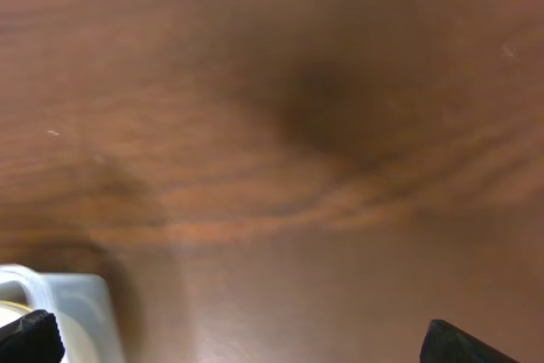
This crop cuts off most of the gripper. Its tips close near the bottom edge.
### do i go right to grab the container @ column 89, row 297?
no

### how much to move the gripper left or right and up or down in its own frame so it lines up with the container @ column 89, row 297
left: 11.0 cm and down: 10.5 cm

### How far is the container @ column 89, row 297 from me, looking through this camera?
28.1 cm

